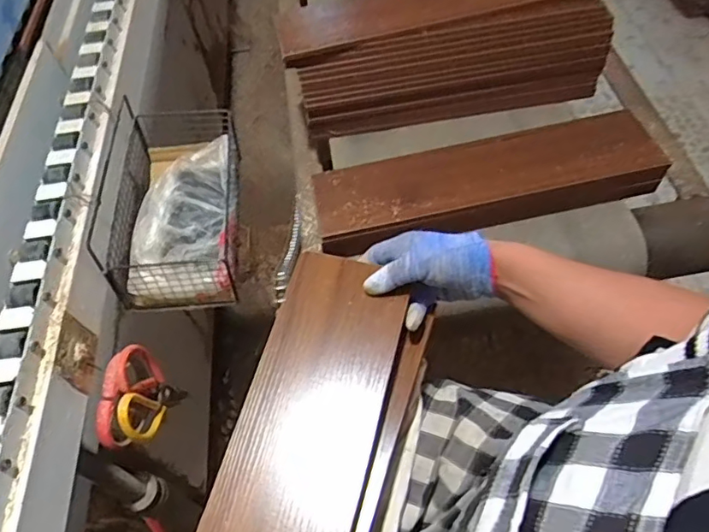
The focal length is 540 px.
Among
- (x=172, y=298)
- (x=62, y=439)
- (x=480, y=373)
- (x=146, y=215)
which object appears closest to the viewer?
(x=62, y=439)

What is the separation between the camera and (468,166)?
0.756m

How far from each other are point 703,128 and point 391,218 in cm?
177.7

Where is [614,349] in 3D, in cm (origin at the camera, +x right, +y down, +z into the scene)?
(22.8, 7.3, 47.1)

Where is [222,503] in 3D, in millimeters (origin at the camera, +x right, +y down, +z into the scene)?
(-106, 192, 433)

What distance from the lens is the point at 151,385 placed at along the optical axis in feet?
2.048

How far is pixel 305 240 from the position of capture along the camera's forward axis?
887 millimetres

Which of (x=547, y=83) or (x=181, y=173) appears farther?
(x=547, y=83)

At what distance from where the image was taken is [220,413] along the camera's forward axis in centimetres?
136.9

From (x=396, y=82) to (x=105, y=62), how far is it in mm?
413

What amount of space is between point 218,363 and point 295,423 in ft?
3.413

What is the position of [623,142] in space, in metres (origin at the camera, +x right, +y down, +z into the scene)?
(0.373, -0.172, 0.746)

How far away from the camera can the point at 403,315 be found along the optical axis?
0.521 metres

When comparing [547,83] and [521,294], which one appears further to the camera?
[547,83]

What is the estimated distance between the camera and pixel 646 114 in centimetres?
99.7

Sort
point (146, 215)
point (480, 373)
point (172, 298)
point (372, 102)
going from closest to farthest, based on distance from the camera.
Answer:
point (172, 298), point (146, 215), point (372, 102), point (480, 373)

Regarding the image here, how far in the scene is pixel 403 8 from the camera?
2.665ft

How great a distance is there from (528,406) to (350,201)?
345 mm

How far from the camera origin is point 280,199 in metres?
1.896

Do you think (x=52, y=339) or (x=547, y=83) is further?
(x=547, y=83)

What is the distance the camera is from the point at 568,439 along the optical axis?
314 mm

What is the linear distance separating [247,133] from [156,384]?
1.510 meters

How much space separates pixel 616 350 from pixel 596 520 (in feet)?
0.792
